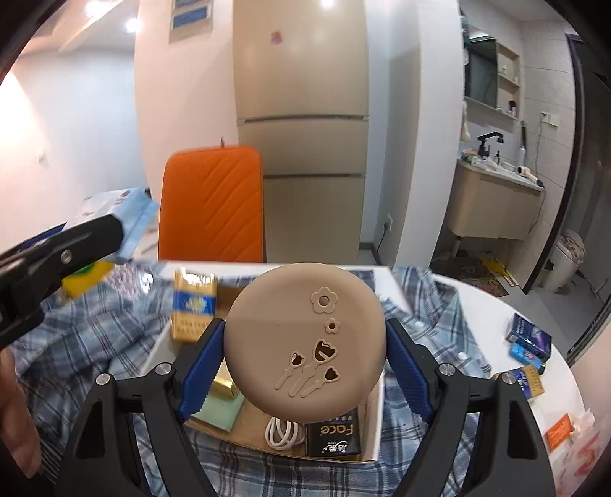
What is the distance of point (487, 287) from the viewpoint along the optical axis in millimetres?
1320

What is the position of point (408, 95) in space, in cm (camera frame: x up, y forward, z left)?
(78.1, 84.5, -49.6)

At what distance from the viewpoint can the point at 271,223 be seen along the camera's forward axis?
3.406 ft

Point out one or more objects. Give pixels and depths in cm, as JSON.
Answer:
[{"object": "black Face pack", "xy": [334, 435], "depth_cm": 16.0}, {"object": "round white table", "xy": [486, 319], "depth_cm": 28.2}, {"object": "blue plaid shirt", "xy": [431, 305], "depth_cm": 30.1}]

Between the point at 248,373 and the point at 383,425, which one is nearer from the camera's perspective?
the point at 248,373

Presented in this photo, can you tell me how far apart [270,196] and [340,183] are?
0.971ft

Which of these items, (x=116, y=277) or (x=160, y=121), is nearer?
(x=116, y=277)

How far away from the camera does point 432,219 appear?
1079mm

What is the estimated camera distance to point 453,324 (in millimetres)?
261

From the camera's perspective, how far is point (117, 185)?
86.47 inches

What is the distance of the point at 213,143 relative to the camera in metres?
1.275

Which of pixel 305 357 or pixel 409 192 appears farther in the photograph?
pixel 409 192

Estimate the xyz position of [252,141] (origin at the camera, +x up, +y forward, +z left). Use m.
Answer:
(0.456, 0.827, 0.206)

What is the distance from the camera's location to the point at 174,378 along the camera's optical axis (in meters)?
0.065

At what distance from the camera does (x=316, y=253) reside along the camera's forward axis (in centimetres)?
112.9

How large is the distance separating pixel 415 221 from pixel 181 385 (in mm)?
1215

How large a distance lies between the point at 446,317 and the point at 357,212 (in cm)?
78.3

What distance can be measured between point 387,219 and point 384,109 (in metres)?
0.694
